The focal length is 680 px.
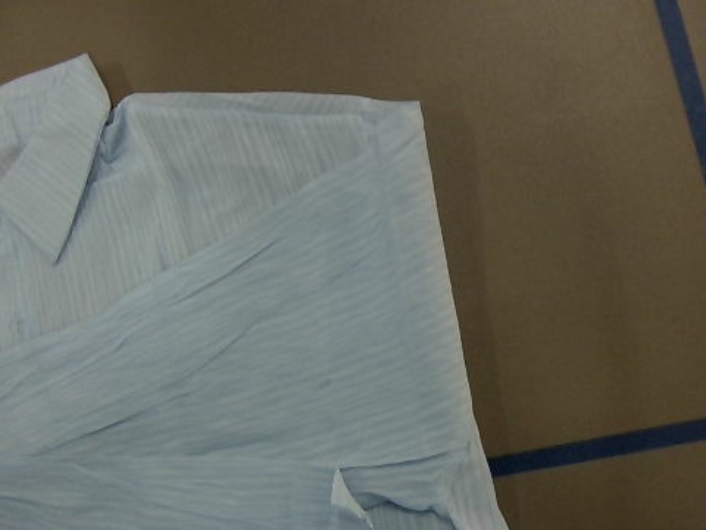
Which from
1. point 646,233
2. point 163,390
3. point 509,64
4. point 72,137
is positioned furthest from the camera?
point 72,137

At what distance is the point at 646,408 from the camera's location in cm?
32.0

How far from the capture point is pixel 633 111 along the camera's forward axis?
340mm

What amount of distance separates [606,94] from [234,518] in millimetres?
291

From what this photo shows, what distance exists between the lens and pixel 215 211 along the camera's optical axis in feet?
1.275

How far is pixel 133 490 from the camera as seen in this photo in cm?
37.6

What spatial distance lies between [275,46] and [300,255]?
123 mm

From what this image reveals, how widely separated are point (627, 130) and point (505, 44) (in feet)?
0.251

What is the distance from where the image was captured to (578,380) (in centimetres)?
32.9

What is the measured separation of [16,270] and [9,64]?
13.4cm

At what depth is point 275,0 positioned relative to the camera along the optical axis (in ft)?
1.305

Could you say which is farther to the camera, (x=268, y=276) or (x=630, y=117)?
(x=268, y=276)

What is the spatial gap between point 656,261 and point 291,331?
187 mm

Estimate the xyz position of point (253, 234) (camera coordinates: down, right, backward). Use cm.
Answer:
(-1.7, -5.6, -38.1)

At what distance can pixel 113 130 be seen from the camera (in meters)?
0.405

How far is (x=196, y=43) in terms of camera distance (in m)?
0.408

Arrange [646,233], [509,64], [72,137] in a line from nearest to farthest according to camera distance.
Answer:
[646,233] → [509,64] → [72,137]

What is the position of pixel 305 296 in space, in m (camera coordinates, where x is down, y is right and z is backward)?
(0.017, -0.026, -0.368)

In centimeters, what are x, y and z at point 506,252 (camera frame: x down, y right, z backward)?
(-0.6, 7.8, -34.6)

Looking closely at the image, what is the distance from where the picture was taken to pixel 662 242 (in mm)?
328

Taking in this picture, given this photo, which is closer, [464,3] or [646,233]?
[646,233]

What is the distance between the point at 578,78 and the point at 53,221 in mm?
310
